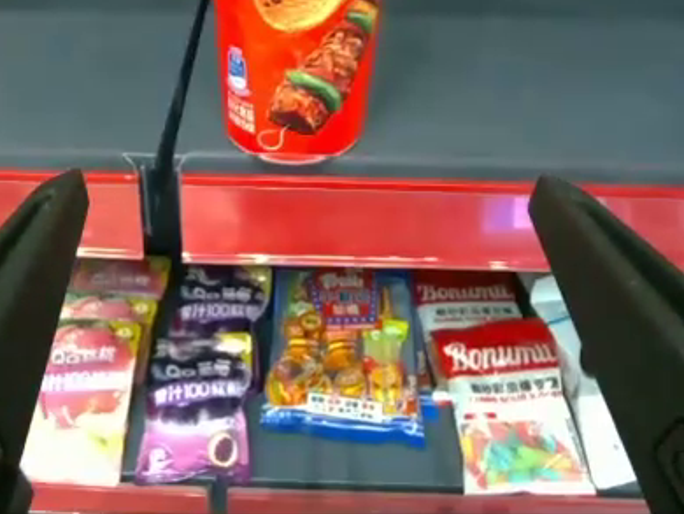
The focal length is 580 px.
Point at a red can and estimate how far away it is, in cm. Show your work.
Position in the image: (306, 16)
Edges: (216, 28), (377, 28)
Span in the image = 377 - 216 = 161 px
Actual span ≈ 6.2 cm
Distance = focal length × actual span / span in the image = 580 × 6.2 / 161 = 22.3 cm
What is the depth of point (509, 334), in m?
0.611
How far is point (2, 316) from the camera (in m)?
0.089
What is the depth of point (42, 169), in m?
0.258
